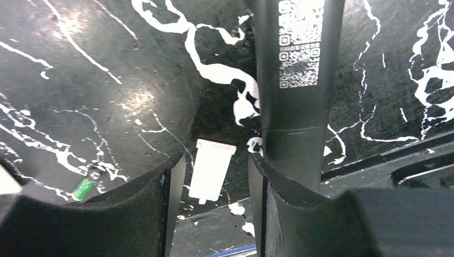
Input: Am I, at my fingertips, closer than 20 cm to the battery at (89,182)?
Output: yes
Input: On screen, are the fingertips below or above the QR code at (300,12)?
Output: below
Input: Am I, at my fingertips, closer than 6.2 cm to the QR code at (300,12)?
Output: no
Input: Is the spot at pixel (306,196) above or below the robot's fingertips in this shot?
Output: below
